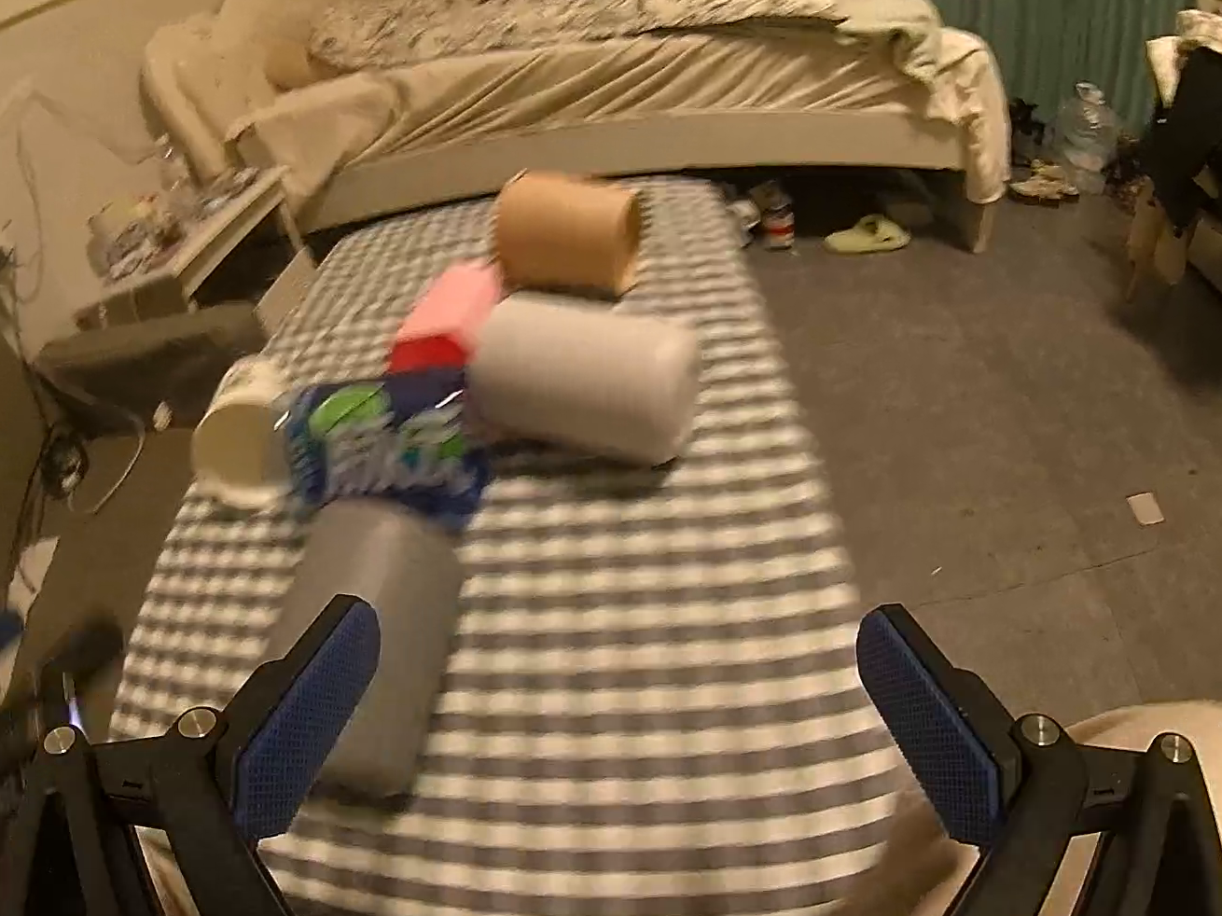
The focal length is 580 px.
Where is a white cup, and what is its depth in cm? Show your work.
Position in the image: (582, 379)
Endpoints: (472, 358), (695, 399)
Span in pixels = √((695 - 472)² + (399 - 358)²) = 227 px
Physical span ≈ 10.8 cm
Depth = focal length · physical span / span in pixels = 580 · 10.8 / 227 = 27.6 cm
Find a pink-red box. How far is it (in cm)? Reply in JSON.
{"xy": [446, 315], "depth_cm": 30.1}
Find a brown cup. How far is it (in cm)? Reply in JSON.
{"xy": [565, 229], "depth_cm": 35.3}
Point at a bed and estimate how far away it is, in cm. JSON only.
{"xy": [621, 62], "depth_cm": 104.1}
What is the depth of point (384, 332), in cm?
39.8
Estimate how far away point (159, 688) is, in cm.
21.2
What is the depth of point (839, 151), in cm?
115.7
